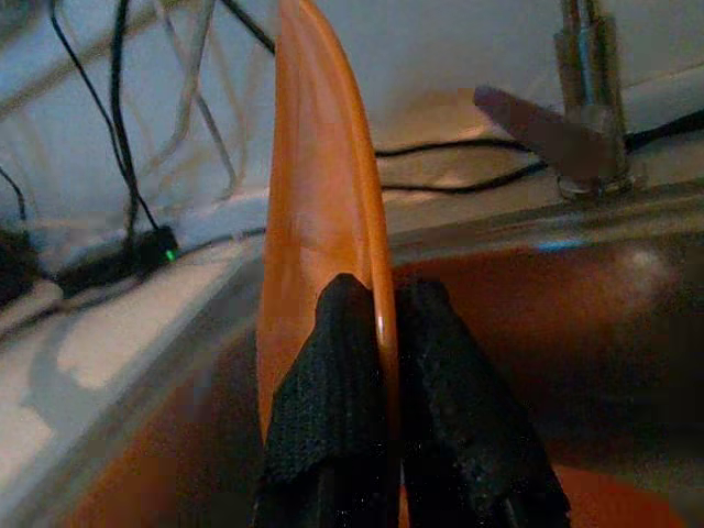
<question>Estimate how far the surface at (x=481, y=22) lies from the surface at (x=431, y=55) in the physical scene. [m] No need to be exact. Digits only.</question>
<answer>0.04</answer>
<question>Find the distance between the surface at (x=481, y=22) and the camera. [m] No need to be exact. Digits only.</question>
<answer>0.27</answer>
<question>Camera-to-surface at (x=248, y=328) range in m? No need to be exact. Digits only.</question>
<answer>0.29</answer>
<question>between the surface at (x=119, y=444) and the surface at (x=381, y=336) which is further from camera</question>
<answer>surface at (x=119, y=444)</answer>
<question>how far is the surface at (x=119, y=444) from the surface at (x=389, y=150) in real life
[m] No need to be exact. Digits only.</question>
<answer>0.26</answer>
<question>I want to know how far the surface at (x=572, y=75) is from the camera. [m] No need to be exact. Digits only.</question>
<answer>0.23</answer>
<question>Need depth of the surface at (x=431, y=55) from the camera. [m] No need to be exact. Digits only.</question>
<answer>0.29</answer>
